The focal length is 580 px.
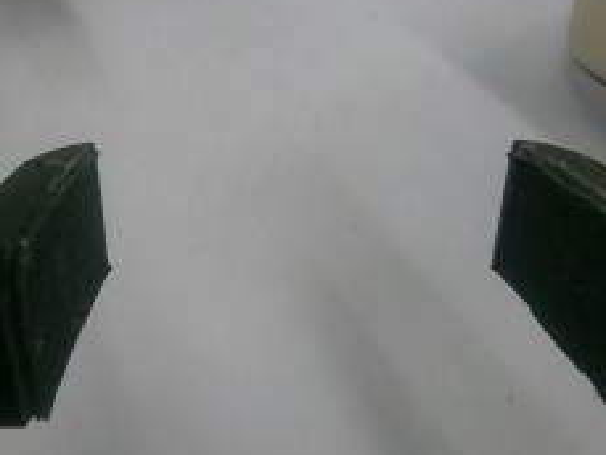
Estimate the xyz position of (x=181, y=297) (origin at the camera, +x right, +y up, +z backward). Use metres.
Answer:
(-0.041, -0.023, -0.189)

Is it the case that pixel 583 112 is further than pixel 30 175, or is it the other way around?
pixel 583 112

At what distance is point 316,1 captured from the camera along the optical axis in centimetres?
25.9

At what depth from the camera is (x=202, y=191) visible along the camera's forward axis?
8.30 inches

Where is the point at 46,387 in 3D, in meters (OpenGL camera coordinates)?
(-0.035, -0.022, -0.077)

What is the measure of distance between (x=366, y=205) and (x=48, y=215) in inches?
5.23

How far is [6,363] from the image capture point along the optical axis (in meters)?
0.07

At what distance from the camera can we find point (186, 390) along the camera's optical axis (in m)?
0.17

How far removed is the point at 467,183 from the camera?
0.646 ft

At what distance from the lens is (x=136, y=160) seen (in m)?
0.22

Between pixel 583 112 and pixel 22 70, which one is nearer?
pixel 583 112

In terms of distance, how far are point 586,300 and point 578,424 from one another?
0.276ft

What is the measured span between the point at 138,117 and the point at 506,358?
166mm

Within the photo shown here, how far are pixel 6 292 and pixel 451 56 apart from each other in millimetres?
200

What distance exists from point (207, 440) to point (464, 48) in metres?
0.17

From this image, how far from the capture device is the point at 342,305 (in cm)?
18.0

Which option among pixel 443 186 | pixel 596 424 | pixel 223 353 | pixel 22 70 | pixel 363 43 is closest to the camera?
pixel 596 424

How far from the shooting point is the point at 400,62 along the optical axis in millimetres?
231

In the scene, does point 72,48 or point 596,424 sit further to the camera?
point 72,48

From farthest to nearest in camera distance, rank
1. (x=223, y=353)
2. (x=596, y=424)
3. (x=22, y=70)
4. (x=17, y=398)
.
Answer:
(x=22, y=70)
(x=223, y=353)
(x=596, y=424)
(x=17, y=398)

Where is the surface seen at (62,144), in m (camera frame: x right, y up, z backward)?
(-0.102, 0.035, -0.235)

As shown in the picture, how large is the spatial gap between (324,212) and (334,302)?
0.110 feet

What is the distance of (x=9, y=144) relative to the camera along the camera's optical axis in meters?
0.24
